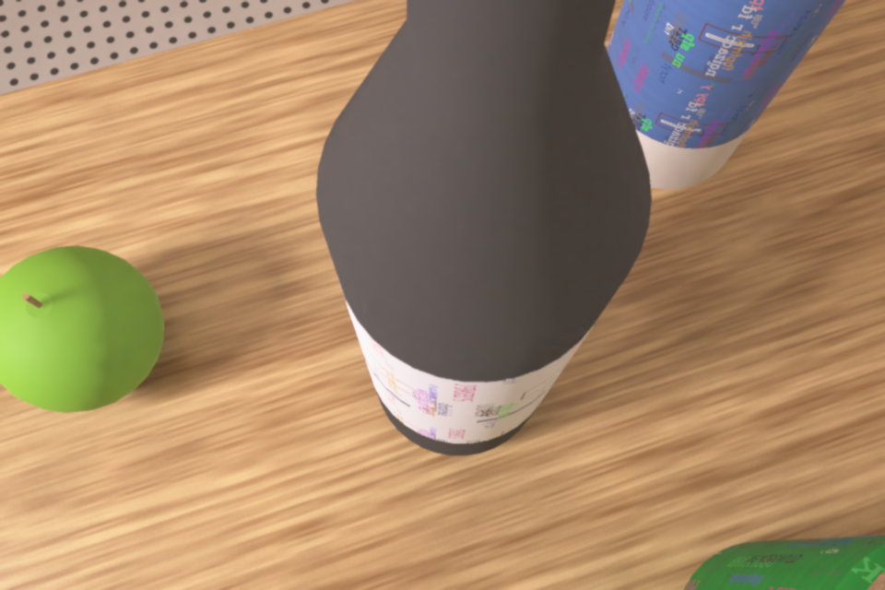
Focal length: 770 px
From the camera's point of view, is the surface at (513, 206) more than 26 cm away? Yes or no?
No.
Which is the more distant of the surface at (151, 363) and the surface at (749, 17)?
surface at (151, 363)
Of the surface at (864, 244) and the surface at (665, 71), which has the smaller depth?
surface at (665, 71)
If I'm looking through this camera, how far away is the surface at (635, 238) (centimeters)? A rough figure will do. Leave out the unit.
16
